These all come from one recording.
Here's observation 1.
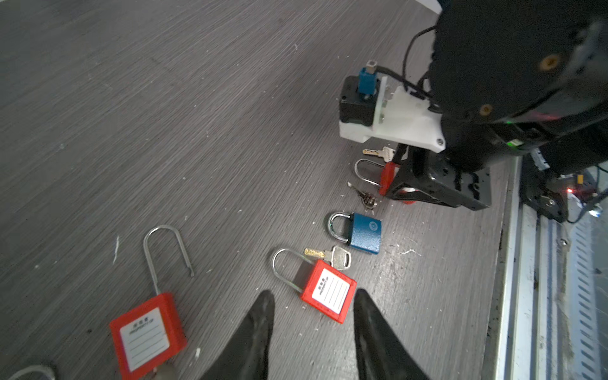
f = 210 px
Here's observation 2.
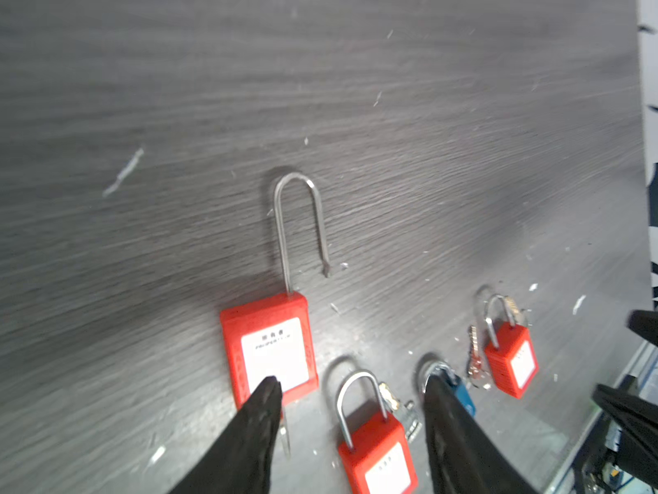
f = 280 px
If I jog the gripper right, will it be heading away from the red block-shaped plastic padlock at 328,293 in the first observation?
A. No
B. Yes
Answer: A. No
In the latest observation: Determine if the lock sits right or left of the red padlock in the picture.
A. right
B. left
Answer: A. right
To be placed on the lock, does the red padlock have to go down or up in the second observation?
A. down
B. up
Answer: A. down
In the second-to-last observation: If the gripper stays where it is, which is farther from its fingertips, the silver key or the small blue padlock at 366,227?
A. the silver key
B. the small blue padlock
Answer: A. the silver key
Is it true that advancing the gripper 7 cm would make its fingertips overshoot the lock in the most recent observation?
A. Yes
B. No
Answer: A. Yes
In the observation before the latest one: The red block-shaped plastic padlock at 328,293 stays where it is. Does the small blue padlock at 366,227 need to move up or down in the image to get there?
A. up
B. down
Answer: B. down
